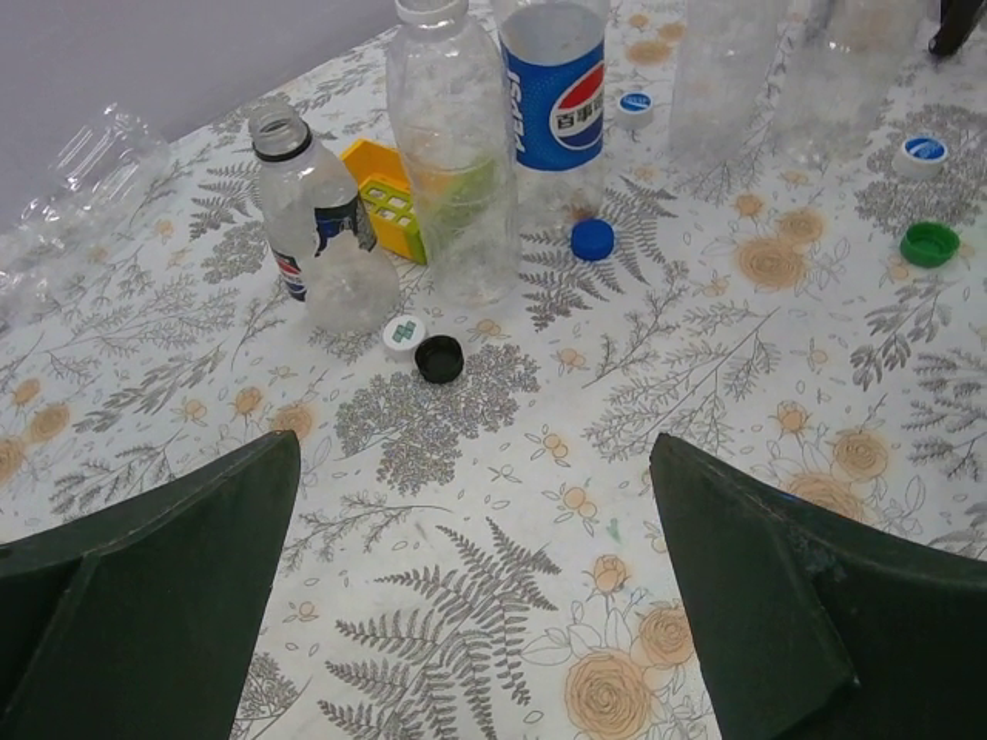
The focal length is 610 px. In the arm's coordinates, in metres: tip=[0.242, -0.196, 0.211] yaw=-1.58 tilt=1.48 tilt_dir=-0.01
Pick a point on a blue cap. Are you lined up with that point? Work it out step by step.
Blue cap: at (591, 235)
Where the gripper would land, going straight down: (516, 623)
Gap right in the image ≈ 0.061 m
Gap up in the image ≈ 0.252 m
Image right, in the arm's axes = (cos(yaw), sin(yaw)) = (cos(-1.58), sin(-1.58)) = (-0.009, -1.000)
Image up, in the arm's axes = (-sin(yaw), cos(yaw)) = (1.000, -0.009)
Move = gap right * image right + gap up * image up = 0.061 * (-0.009, -1.000) + 0.252 * (1.000, -0.009) = (0.251, -0.063) m
Goal = tip + move = (0.242, -0.196) + (0.251, -0.063) = (0.493, -0.259) m
Distance to move = sqrt(0.251^2 + (-0.063)^2) = 0.259 m
Lined up (within 0.02 m)? 0.259 >= 0.02, so no
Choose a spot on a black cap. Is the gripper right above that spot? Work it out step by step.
Black cap: at (440, 353)
Where the gripper would land, going straight down: (516, 623)
Gap right in the image ≈ -0.045 m
Gap up in the image ≈ 0.166 m
Image right, in the arm's axes = (cos(yaw), sin(yaw)) = (cos(-1.58), sin(-1.58)) = (-0.009, -1.000)
Image up, in the arm's axes = (-sin(yaw), cos(yaw)) = (1.000, -0.009)
Move = gap right * image right + gap up * image up = -0.045 * (-0.009, -1.000) + 0.166 * (1.000, -0.009) = (0.166, 0.044) m
Goal = tip + move = (0.242, -0.196) + (0.166, 0.044) = (0.408, -0.152) m
Distance to move = sqrt(0.166^2 + 0.044^2) = 0.172 m
Lined up (within 0.02 m)? 0.172 >= 0.02, so no
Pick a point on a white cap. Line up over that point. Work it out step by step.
White cap: at (919, 158)
Where the gripper would land, going straight down: (516, 623)
Gap right in the image ≈ 0.292 m
Gap up in the image ≈ 0.293 m
Image right, in the arm's axes = (cos(yaw), sin(yaw)) = (cos(-1.58), sin(-1.58)) = (-0.009, -1.000)
Image up, in the arm's axes = (-sin(yaw), cos(yaw)) = (1.000, -0.009)
Move = gap right * image right + gap up * image up = 0.292 * (-0.009, -1.000) + 0.293 * (1.000, -0.009) = (0.290, -0.295) m
Goal = tip + move = (0.242, -0.196) + (0.290, -0.295) = (0.532, -0.491) m
Distance to move = sqrt(0.290^2 + (-0.295)^2) = 0.414 m
Lined up to begin with (within 0.02 m)? 0.414 >= 0.02, so no
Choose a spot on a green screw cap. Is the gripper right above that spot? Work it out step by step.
Green screw cap: at (930, 245)
Where the gripper would land, going straight down: (516, 623)
Gap right in the image ≈ 0.278 m
Gap up in the image ≈ 0.222 m
Image right, in the arm's axes = (cos(yaw), sin(yaw)) = (cos(-1.58), sin(-1.58)) = (-0.009, -1.000)
Image up, in the arm's axes = (-sin(yaw), cos(yaw)) = (1.000, -0.009)
Move = gap right * image right + gap up * image up = 0.278 * (-0.009, -1.000) + 0.222 * (1.000, -0.009) = (0.219, -0.280) m
Goal = tip + move = (0.242, -0.196) + (0.219, -0.280) = (0.461, -0.476) m
Distance to move = sqrt(0.219^2 + (-0.280)^2) = 0.355 m
Lined up (within 0.02 m)? 0.355 >= 0.02, so no
